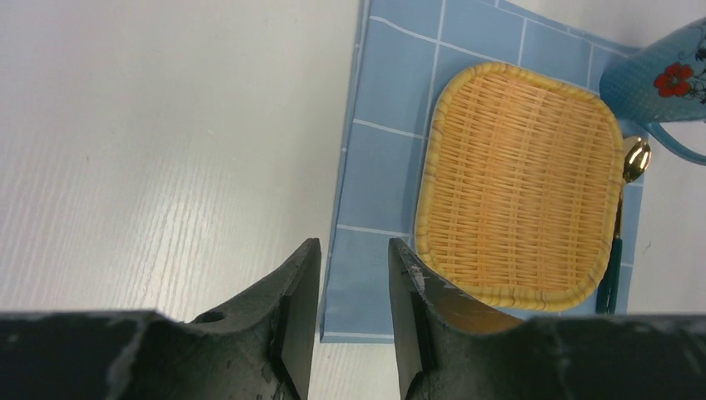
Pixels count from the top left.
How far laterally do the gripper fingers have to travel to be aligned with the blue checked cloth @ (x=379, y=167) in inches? Right: 0.8 inches
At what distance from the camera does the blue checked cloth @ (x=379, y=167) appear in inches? 11.3 inches
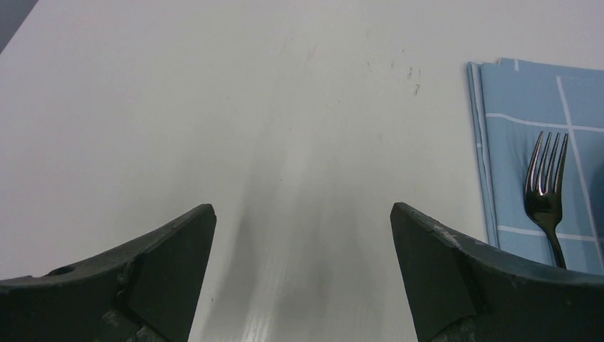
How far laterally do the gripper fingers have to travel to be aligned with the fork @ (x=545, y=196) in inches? Right: 6.2 inches
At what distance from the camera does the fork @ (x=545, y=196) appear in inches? 7.8 inches
